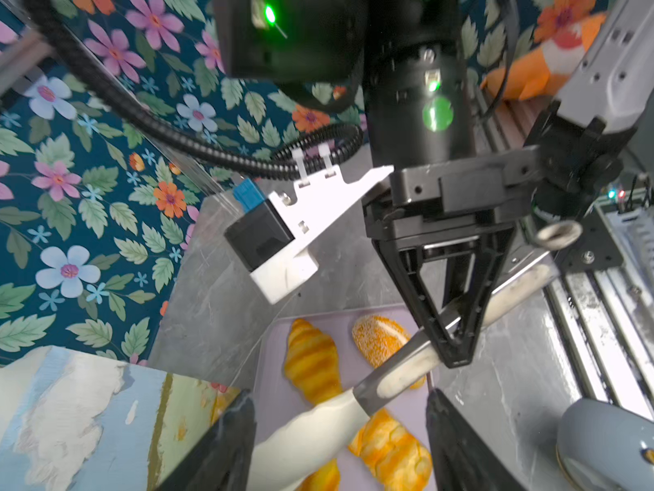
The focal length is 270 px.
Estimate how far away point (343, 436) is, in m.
0.158
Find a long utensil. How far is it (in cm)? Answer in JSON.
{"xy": [402, 370], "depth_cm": 15.8}
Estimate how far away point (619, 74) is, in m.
0.249
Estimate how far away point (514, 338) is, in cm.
34.5
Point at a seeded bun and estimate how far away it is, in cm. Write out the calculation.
Position in the image: (379, 341)
Edges: (359, 350), (393, 321)
Apparent size = √((393 - 359)² + (350 - 321)²) = 45 px
Actual size ≈ 5.7 cm
Distance from the camera = focal length × actual size / apparent size = 270 × 5.7 / 45 = 34.2 cm
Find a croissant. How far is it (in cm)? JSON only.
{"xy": [311, 361], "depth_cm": 37.6}
